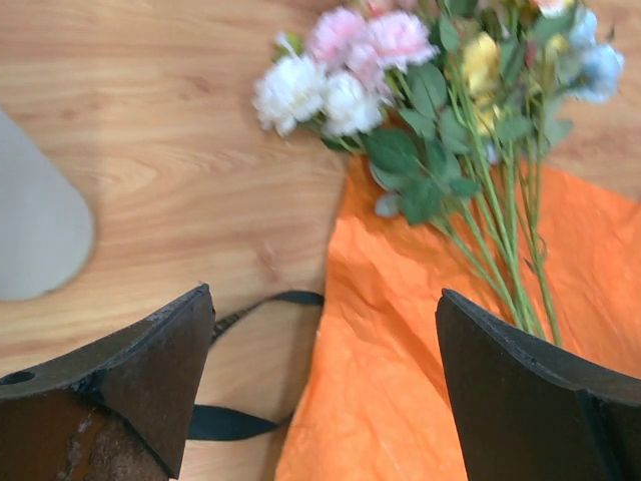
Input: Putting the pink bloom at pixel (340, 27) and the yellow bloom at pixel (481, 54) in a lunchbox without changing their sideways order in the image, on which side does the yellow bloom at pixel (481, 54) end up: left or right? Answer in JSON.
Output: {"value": "right"}
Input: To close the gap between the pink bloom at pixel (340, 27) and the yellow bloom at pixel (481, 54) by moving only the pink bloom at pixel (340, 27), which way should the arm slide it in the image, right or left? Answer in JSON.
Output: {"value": "right"}
